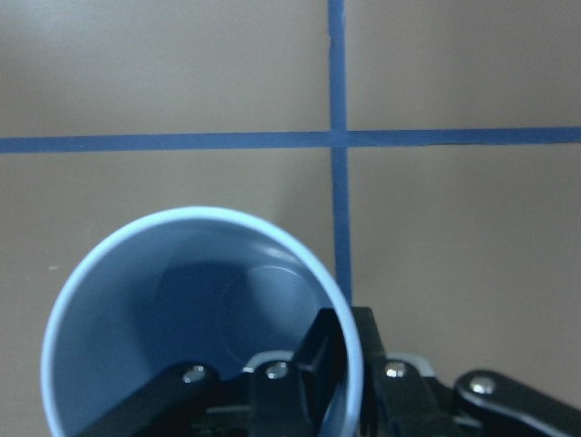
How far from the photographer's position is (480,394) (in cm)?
10.1

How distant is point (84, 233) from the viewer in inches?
11.27

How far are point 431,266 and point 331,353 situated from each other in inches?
6.23

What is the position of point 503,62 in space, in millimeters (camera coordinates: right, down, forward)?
(123, -90, 268)

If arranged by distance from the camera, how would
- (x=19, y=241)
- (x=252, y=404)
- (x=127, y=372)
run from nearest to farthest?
(x=252, y=404) < (x=127, y=372) < (x=19, y=241)

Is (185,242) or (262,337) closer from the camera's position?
(185,242)

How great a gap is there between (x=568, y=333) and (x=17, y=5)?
380mm

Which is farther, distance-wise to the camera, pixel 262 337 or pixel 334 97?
pixel 334 97

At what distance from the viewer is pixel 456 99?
0.888ft

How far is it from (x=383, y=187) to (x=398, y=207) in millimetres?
15

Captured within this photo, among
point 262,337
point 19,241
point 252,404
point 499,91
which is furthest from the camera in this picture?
point 19,241

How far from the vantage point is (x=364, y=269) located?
272 mm

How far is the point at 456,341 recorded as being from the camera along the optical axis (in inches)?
10.49

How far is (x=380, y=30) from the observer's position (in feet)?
0.893

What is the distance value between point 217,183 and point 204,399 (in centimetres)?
18.7

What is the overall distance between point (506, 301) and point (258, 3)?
0.741 ft

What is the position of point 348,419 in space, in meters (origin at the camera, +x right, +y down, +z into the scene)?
(0.015, 0.052, 0.120)

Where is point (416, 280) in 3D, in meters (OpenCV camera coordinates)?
(0.074, 0.036, 0.270)

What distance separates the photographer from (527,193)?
0.881 feet

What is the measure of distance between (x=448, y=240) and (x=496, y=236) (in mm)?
27

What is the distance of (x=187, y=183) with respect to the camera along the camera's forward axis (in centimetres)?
28.2

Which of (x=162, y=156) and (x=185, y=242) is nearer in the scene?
(x=185, y=242)

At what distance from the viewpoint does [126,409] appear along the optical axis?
9.9cm
